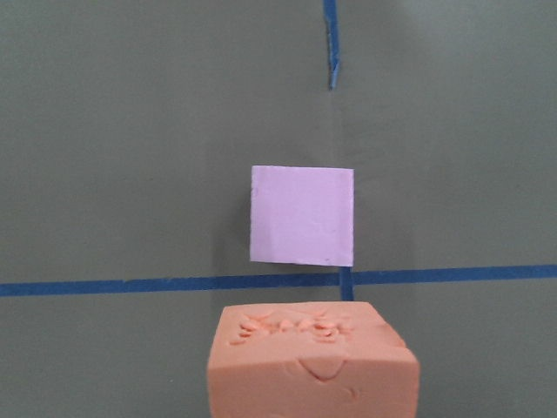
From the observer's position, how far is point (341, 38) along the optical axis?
30.7 centimetres

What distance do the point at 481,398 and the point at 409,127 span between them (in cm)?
20.5

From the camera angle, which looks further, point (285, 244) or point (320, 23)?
point (320, 23)

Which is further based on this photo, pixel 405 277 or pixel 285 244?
pixel 405 277

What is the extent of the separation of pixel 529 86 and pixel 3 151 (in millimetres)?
402

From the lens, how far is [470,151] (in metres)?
0.302

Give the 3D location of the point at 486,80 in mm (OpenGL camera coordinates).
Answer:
(156, 98, -304)

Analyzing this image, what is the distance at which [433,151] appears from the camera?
303mm

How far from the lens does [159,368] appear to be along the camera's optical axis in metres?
0.300

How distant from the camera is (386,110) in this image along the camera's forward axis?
0.998ft

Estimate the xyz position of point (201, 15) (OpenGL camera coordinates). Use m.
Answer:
(-0.059, 0.150, -0.310)

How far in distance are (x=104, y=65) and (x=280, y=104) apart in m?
0.139

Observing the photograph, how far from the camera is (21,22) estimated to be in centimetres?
31.3

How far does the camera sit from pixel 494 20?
0.305 meters

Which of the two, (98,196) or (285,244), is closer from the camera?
(285,244)

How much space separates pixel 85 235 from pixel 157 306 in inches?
2.98

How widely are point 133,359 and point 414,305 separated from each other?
8.33 inches

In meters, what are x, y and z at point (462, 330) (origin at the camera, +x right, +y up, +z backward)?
(0.134, -0.087, -0.296)

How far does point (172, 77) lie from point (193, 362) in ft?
0.703

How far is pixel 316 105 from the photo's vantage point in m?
0.305

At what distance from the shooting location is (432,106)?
0.997 feet
